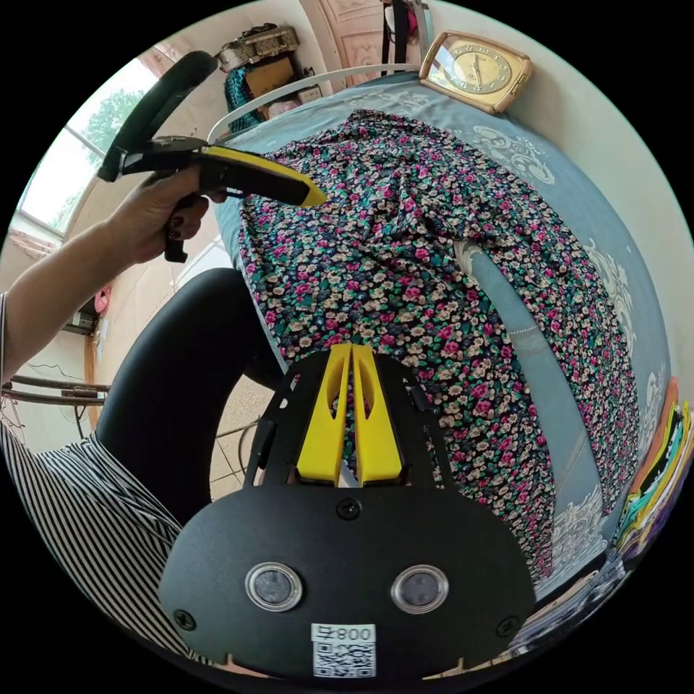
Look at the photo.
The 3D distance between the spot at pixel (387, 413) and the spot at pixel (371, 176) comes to 38.4cm.
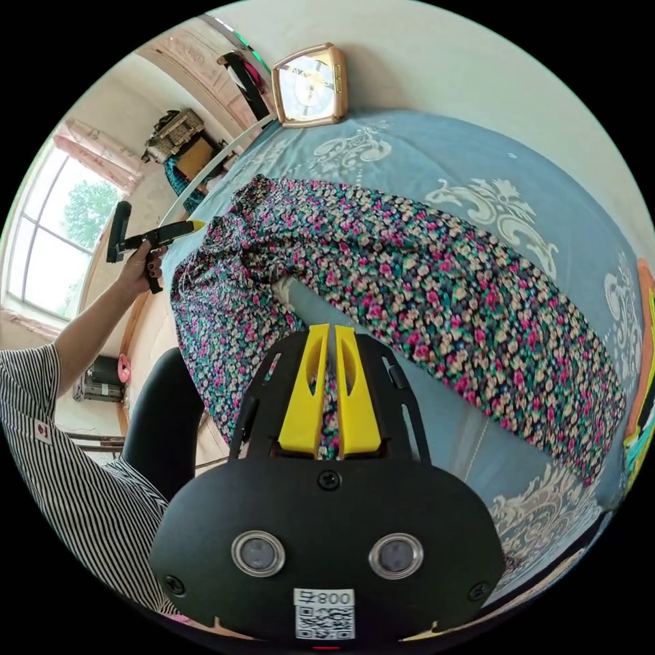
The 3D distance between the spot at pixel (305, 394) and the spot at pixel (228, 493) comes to 4.7cm.
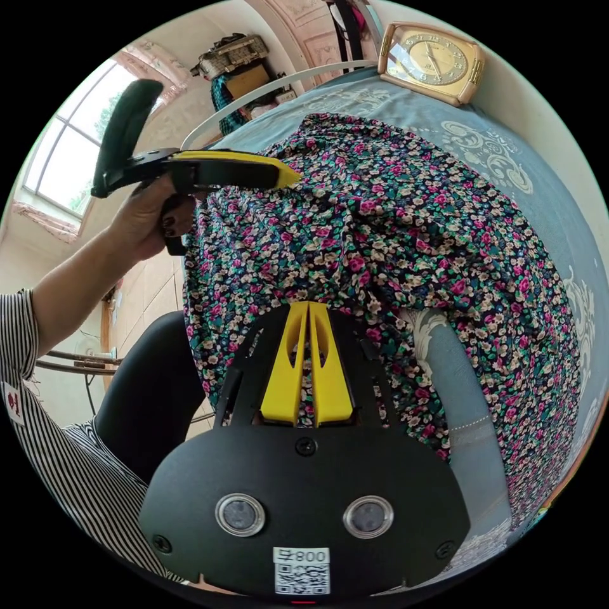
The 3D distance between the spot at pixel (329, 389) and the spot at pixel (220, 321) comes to 22.0cm.
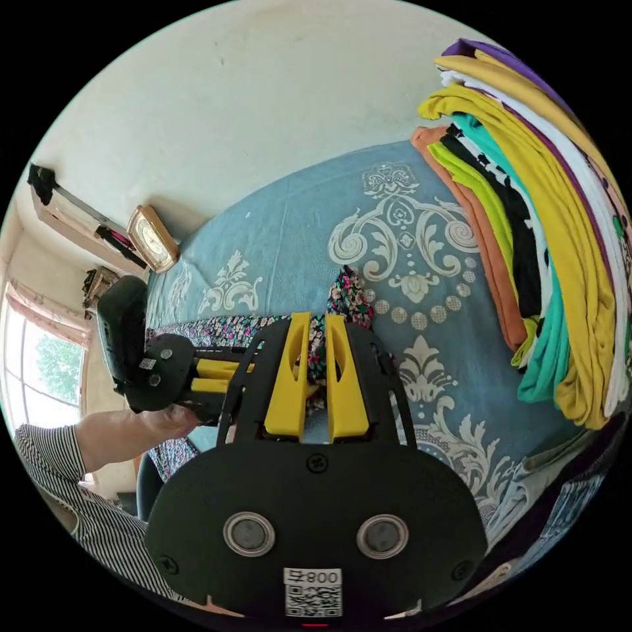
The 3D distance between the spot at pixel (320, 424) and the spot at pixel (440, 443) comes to 14.4cm.
